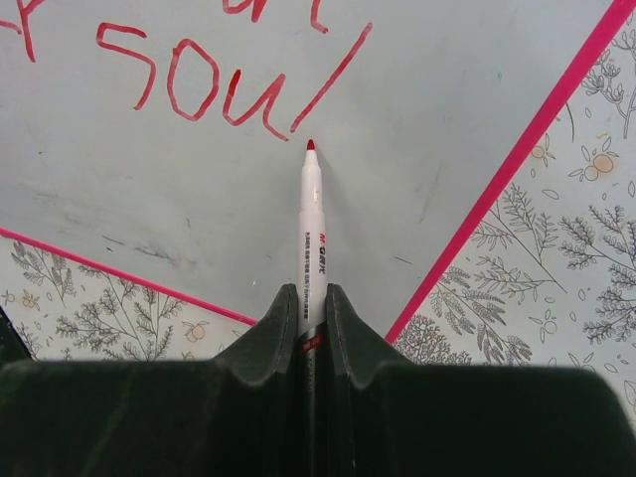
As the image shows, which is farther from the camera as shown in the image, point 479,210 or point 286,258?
point 286,258

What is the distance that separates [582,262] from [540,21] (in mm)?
193

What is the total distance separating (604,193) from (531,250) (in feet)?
0.198

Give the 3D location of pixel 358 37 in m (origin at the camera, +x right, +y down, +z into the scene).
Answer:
(0.013, -0.068, 0.128)

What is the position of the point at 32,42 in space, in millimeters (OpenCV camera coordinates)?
(-118, -83, 159)

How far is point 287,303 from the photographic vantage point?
119mm

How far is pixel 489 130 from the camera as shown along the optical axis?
0.137 metres

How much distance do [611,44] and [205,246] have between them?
292 mm

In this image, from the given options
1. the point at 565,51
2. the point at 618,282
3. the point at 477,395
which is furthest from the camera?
the point at 618,282

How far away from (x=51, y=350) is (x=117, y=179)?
16.8 centimetres

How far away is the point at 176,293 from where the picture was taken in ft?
0.848

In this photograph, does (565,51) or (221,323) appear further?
(221,323)

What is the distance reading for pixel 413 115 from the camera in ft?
0.460

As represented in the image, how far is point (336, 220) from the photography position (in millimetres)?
180

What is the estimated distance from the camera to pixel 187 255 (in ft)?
0.745

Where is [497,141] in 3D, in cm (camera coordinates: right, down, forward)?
(6.4, -3.6, 13.9)

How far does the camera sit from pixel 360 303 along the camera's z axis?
8.46 inches

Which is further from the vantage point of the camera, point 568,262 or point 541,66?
point 568,262

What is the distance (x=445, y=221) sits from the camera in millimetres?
167

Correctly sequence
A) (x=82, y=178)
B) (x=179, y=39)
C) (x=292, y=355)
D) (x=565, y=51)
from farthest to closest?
(x=82, y=178) > (x=179, y=39) > (x=565, y=51) > (x=292, y=355)

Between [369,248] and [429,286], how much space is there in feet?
0.128

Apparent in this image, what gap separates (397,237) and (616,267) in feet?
0.572

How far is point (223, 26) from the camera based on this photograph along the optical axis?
0.136 m
